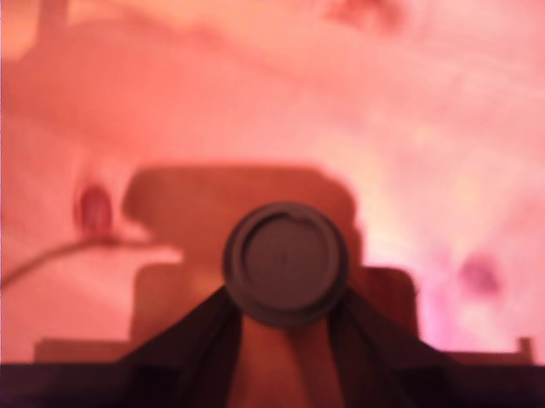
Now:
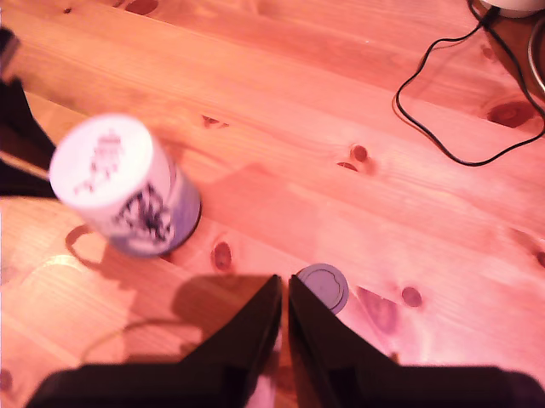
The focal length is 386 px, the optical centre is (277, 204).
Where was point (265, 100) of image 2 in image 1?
out of view
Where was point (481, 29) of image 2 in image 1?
out of view
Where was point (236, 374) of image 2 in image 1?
on the gripper
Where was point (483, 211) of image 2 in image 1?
out of view
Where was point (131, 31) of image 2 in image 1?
out of view
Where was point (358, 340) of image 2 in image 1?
on the gripper
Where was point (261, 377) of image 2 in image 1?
on the gripper
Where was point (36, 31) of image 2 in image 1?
out of view
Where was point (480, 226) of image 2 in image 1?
out of view
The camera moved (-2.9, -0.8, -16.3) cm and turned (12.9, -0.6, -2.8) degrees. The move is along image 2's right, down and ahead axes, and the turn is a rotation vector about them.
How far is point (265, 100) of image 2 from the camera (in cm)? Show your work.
Match in image 1: out of view, so can't triangulate
Depth ≈ 38.3 cm
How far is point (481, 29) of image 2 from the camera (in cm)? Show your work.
Match in image 1: out of view, so can't triangulate
Depth ≈ 39.5 cm
